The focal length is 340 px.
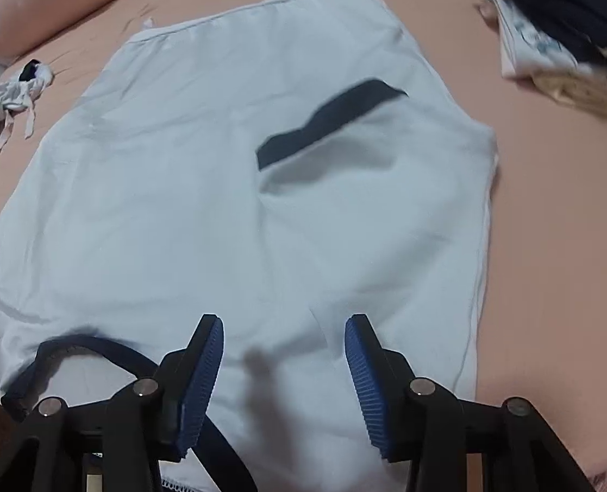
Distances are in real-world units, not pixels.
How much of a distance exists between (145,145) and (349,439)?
9.95 inches

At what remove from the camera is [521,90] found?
20.7 cm

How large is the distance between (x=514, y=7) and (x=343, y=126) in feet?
0.673

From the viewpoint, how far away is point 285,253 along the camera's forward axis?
17.0cm

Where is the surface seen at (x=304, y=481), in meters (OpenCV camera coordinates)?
(0.002, 0.105, 0.122)

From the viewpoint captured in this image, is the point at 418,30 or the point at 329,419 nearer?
the point at 329,419

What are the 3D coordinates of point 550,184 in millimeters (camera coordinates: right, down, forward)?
(157, -37, 167)

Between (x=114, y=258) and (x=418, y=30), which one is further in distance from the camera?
(x=418, y=30)

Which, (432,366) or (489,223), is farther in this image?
(489,223)

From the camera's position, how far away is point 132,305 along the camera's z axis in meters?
0.176

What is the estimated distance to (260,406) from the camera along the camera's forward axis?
0.461ft

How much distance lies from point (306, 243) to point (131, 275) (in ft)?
0.361

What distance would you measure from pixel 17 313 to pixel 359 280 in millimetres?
257

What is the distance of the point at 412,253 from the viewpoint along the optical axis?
0.494 feet

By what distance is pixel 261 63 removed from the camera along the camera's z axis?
0.892ft

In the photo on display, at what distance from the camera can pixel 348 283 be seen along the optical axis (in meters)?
0.151

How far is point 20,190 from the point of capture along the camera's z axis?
9.85 inches

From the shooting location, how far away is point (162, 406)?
0.069 metres

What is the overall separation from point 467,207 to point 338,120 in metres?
0.081

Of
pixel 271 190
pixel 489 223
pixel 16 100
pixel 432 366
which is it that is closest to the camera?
pixel 432 366

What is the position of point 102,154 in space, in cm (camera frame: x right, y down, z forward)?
(-17.8, -8.1, 25.3)

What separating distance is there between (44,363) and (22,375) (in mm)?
23

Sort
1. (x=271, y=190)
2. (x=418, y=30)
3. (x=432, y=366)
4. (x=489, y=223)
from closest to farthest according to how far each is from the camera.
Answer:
(x=432, y=366)
(x=489, y=223)
(x=271, y=190)
(x=418, y=30)
